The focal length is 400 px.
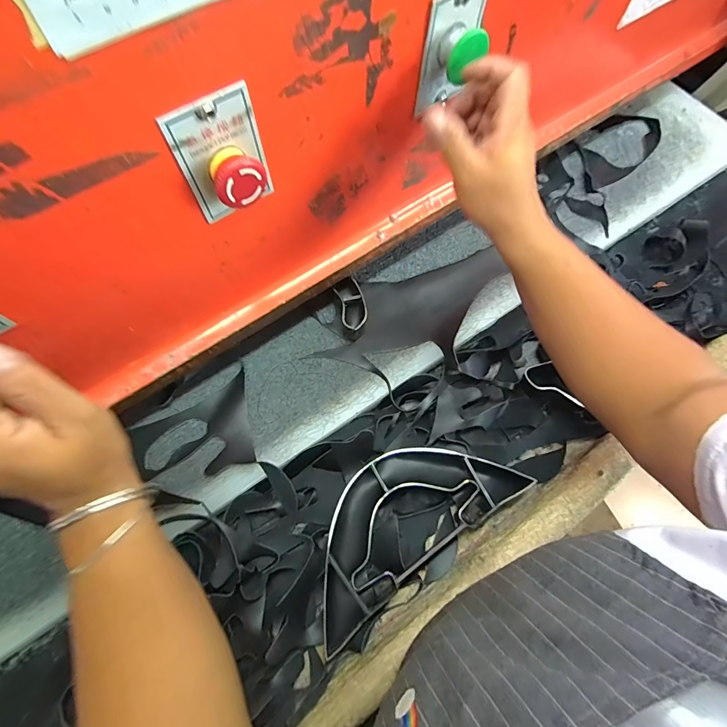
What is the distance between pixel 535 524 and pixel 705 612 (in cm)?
23.3

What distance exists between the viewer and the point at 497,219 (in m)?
0.323

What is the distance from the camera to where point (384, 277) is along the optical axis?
0.532m

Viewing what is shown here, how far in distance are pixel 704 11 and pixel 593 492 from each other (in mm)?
708

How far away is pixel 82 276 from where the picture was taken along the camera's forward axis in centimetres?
29.2

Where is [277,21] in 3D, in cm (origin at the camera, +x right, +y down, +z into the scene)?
(-5.0, -20.1, 23.4)

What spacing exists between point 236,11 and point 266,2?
0.062 feet

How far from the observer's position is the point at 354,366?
482 mm

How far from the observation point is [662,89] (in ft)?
2.153

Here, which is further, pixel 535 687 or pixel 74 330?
pixel 74 330

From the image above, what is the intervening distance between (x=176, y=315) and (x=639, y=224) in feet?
2.066

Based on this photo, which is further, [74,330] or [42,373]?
[74,330]

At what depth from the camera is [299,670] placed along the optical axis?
1.274ft

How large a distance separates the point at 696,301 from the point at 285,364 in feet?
1.799

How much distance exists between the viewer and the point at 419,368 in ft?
1.584

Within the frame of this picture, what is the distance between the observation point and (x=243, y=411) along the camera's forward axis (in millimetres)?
460

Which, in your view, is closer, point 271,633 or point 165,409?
point 271,633

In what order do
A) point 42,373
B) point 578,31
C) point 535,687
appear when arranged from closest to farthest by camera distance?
point 535,687 → point 42,373 → point 578,31

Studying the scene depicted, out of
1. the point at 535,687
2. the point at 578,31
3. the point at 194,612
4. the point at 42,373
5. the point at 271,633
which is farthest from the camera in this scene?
the point at 578,31

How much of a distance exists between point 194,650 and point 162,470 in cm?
21.8

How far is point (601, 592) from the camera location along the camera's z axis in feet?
0.737

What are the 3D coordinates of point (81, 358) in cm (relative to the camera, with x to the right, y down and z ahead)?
(-24.9, -0.4, 35.0)

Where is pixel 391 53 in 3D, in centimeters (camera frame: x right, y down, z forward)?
(2.1, -23.4, 29.9)
